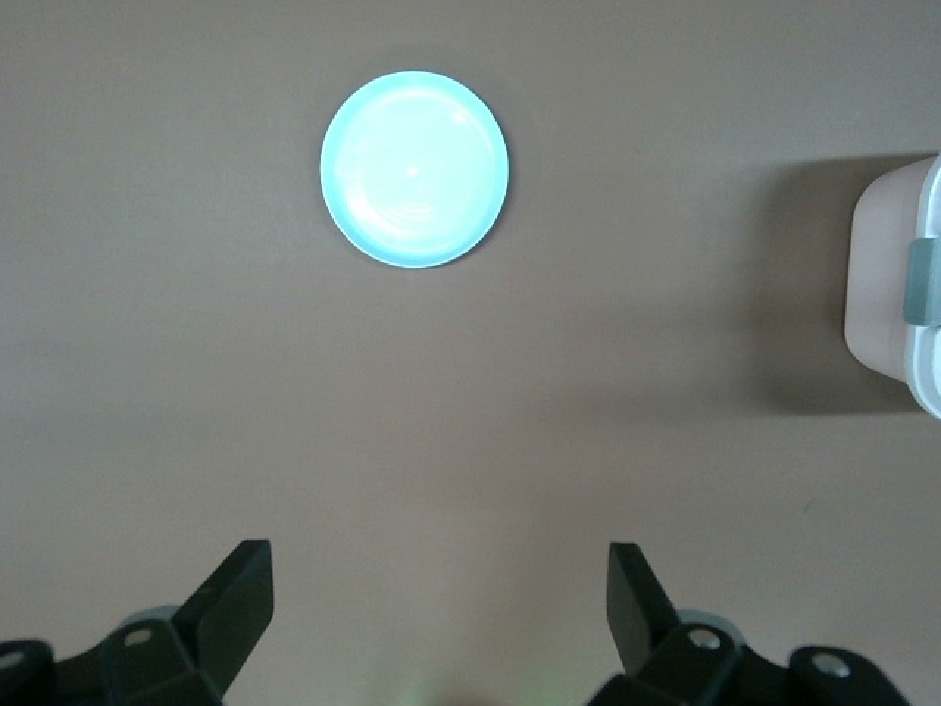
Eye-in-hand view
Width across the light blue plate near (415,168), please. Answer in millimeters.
187 millimetres

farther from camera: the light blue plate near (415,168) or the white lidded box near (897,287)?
The light blue plate

